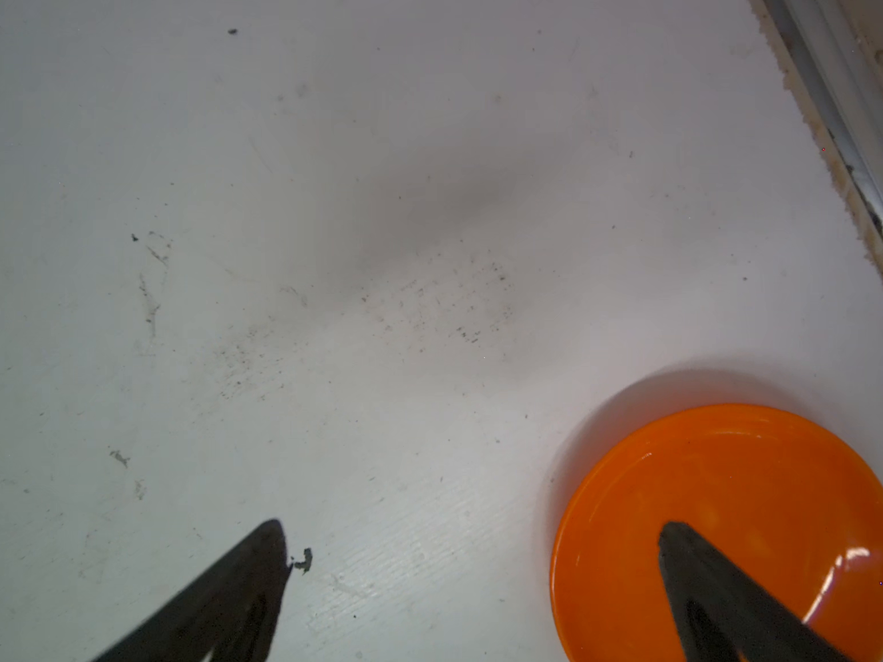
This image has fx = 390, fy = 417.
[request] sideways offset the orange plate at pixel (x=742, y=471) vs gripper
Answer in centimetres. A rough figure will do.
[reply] Approximately 12 cm right.
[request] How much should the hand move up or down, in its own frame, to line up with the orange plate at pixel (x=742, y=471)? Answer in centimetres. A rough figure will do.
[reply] Go 5 cm down.
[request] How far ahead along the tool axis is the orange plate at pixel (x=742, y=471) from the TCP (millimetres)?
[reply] Looks like 66 mm.
